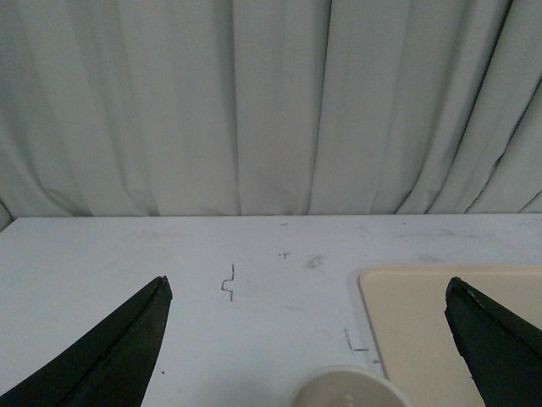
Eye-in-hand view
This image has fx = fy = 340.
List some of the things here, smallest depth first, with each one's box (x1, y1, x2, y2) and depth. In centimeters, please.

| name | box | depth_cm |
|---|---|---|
| white cup | [290, 365, 412, 407] | 28.4 |
| gray curtain | [0, 0, 542, 218] | 45.6 |

